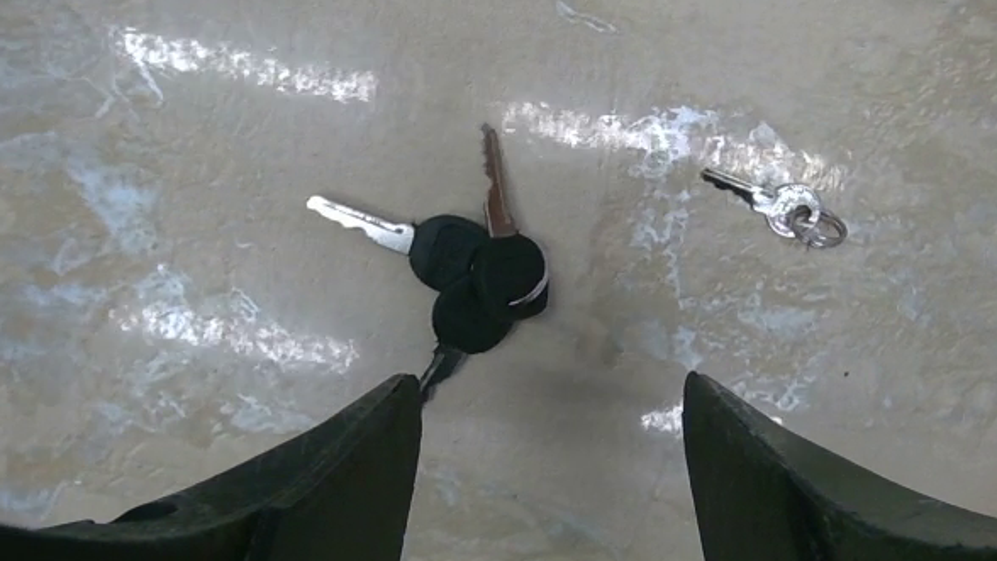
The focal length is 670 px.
**Which way is the key seen at (438,246), left or right of the gripper jaws?**
left

**Ignoring left-right and up-down, how far ahead of the fingers along the gripper's pointing direction is the key seen at (438,246)? Use inches. Roughly is fine.**
2 inches

